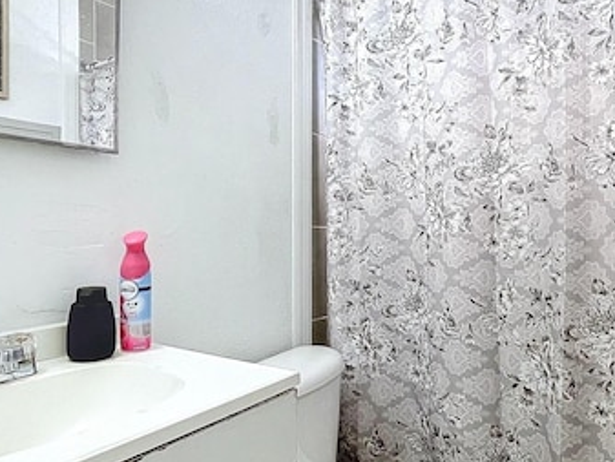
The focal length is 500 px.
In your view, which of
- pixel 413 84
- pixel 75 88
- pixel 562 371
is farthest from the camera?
pixel 413 84

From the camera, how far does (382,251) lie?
1481 millimetres

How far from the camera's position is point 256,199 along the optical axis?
53.5 inches

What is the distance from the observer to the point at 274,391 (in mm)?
768

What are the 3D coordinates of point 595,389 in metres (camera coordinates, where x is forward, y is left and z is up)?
(1.12, -0.70, -0.39)

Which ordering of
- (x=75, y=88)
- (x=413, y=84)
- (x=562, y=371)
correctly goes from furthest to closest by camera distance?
(x=413, y=84)
(x=562, y=371)
(x=75, y=88)

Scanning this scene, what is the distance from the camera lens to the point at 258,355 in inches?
53.2

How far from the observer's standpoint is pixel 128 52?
107 centimetres

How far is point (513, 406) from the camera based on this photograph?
1246 mm

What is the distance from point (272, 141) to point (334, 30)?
0.43 meters

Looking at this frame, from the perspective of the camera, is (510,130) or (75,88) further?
(510,130)

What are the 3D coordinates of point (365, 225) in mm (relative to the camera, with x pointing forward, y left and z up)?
(1501, -187, 16)

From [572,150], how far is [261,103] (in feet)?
2.69

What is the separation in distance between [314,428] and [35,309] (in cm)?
69

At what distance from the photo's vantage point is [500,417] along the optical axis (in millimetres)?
1279

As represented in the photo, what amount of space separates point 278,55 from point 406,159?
0.47 meters

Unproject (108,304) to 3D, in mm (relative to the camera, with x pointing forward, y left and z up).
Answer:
(946, 350, -132)

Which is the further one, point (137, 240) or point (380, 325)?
point (380, 325)

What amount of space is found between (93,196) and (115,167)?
0.08 metres

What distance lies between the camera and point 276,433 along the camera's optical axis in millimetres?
777

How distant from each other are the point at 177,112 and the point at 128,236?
32 cm

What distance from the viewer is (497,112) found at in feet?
4.12

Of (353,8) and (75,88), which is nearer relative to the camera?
(75,88)
